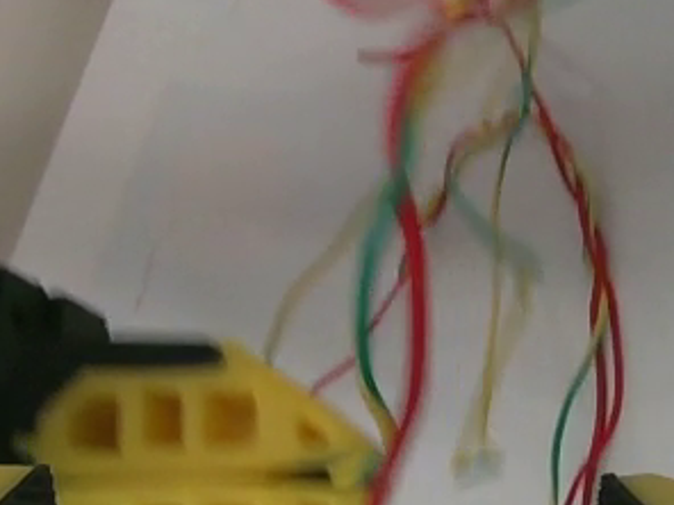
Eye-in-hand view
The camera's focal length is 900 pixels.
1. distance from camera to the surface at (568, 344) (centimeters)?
35
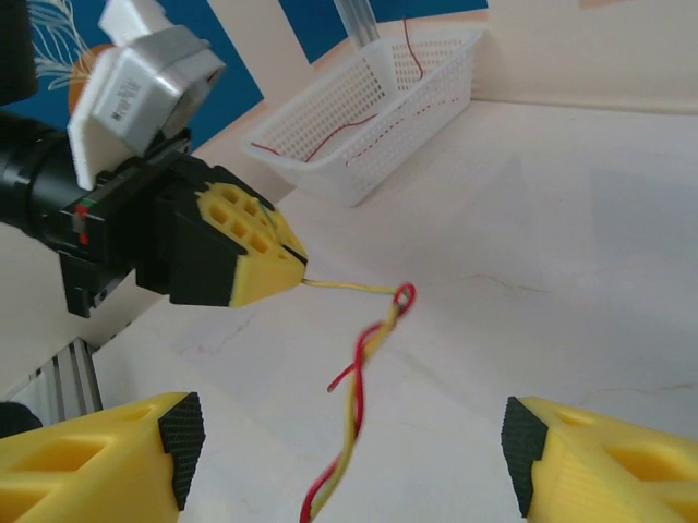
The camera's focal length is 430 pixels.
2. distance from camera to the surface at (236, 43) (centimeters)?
69
